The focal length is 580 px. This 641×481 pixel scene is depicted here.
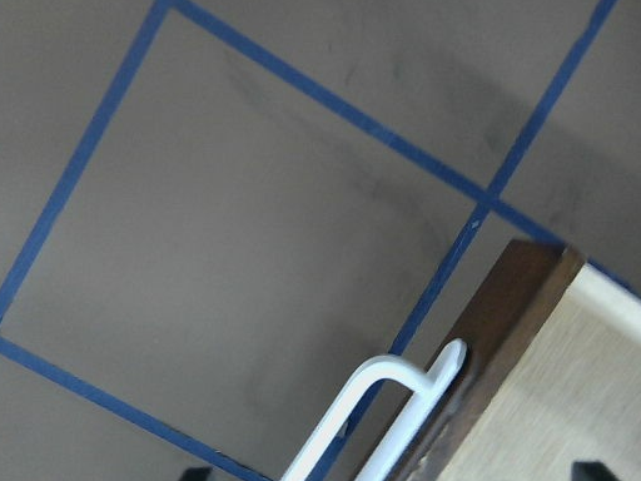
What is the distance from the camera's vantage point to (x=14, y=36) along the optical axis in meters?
0.36

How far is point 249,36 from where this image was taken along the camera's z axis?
1.215 feet

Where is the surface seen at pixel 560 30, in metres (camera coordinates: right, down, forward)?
(0.158, -0.138, 0.378)

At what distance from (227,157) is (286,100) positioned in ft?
0.17

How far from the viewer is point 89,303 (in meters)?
0.39

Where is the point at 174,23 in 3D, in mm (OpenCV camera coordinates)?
(-90, -134, 368)

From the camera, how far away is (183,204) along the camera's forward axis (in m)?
0.38

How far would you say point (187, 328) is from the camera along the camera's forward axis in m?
0.39

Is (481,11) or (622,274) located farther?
(622,274)

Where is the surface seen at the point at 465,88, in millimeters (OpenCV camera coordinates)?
(95, -100, 380)

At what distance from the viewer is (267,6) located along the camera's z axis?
1.209 ft

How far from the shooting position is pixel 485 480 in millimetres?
284

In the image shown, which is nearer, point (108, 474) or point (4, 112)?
point (4, 112)

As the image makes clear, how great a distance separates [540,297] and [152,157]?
0.856ft

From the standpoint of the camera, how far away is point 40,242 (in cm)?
38.0

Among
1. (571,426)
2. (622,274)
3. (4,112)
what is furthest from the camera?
(622,274)

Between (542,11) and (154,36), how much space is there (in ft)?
0.82

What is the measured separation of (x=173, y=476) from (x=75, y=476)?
0.214 ft

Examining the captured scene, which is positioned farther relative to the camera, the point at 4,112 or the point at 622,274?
the point at 622,274

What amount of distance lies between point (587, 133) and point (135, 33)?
0.30m

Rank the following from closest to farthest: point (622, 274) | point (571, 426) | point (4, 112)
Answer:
point (571, 426) → point (4, 112) → point (622, 274)

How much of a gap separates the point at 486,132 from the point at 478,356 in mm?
199

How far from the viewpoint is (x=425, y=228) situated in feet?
1.28
